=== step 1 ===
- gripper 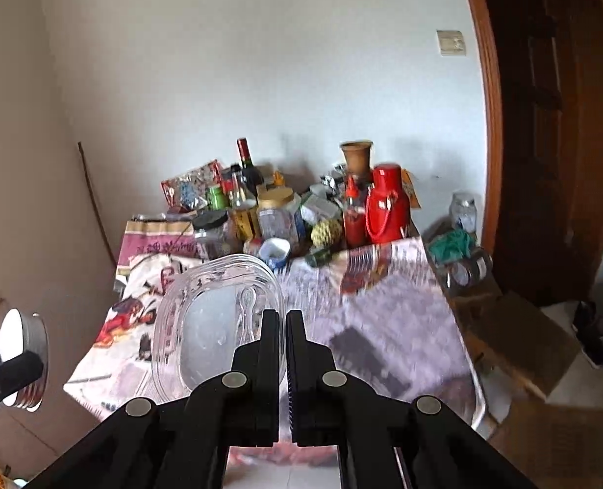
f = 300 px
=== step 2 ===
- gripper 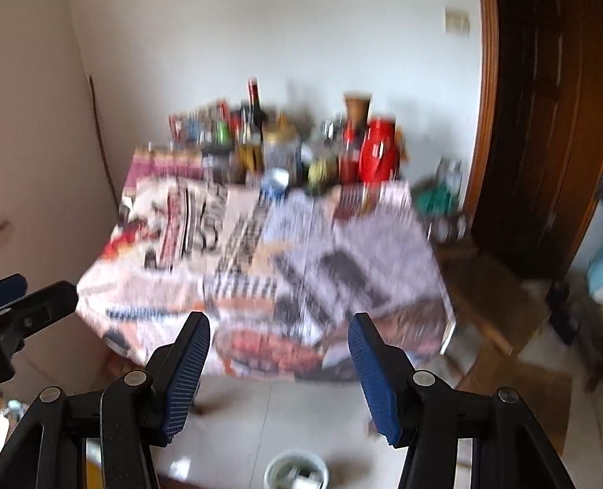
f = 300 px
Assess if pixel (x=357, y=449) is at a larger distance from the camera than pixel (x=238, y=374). Yes.
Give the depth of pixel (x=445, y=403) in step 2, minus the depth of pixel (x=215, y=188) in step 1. -76.5 cm.
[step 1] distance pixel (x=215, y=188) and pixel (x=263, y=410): Approximately 82.5 cm.
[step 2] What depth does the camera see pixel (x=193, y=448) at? Approximately 83.0 cm.
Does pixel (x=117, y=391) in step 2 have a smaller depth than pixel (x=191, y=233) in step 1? Yes.
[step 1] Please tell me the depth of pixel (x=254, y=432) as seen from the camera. Approximately 6.5 cm.
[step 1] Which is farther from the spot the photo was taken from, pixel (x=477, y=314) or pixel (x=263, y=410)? Pixel (x=477, y=314).
